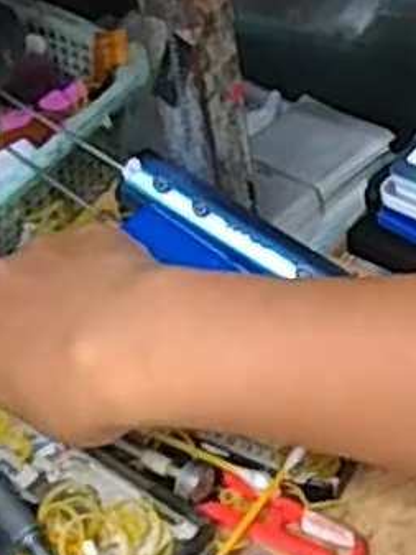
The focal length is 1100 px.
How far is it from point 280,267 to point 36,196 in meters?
0.13

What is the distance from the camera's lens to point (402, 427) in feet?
1.11

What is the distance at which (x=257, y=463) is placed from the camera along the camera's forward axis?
460mm

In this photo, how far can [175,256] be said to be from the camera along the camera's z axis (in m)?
0.49

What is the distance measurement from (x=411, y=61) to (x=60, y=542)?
491 millimetres

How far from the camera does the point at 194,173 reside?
20.33 inches

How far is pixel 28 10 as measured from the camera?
1.971 feet

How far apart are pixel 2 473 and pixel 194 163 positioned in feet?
0.52

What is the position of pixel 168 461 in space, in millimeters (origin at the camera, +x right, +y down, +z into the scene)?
(-16, 76, 467)

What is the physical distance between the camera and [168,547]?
1.501 ft

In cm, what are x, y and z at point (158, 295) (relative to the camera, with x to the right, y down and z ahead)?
(-1.7, 0.6, 38.2)

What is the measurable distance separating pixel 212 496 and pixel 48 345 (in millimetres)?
109

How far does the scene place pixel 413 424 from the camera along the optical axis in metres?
0.34

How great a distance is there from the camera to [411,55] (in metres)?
0.80

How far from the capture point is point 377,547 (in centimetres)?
44.5

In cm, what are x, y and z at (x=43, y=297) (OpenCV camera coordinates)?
(-5.9, 0.7, 40.8)
